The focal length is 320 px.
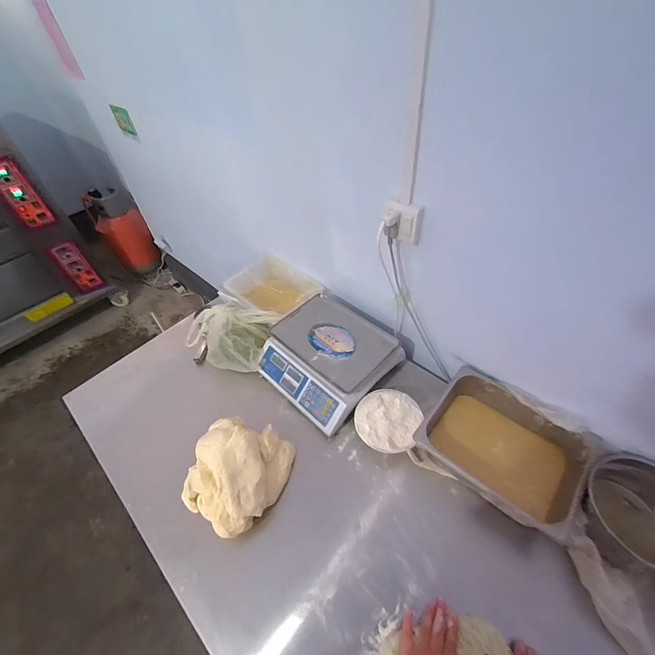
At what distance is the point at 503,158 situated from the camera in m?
0.485

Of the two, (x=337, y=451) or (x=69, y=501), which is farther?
(x=69, y=501)

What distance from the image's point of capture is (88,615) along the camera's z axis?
49.58 inches

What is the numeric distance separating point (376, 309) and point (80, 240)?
7.123ft

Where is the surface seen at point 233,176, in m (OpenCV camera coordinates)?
(-0.341, -0.547, 1.172)

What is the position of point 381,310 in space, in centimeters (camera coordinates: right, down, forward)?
(16.5, -5.1, 98.6)

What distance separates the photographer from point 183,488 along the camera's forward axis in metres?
0.778

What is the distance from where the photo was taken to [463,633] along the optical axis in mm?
576

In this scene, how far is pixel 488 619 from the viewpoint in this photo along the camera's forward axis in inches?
24.95

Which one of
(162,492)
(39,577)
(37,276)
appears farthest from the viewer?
(37,276)

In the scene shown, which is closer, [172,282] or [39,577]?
[39,577]

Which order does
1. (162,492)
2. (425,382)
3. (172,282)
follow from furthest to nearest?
1. (172,282)
2. (425,382)
3. (162,492)

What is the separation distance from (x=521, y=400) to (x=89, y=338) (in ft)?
8.665

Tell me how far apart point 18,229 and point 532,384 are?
262.9cm

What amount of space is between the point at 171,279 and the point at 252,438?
86.79 inches

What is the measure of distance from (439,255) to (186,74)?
1029mm

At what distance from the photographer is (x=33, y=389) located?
206.9 centimetres

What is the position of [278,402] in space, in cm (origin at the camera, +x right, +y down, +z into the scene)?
(-14.4, 22.3, 95.9)

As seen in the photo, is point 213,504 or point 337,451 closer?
point 213,504

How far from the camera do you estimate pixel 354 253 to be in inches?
36.25

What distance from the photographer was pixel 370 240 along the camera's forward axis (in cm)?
84.0

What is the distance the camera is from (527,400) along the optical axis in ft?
2.566

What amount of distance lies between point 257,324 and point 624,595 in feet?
3.259
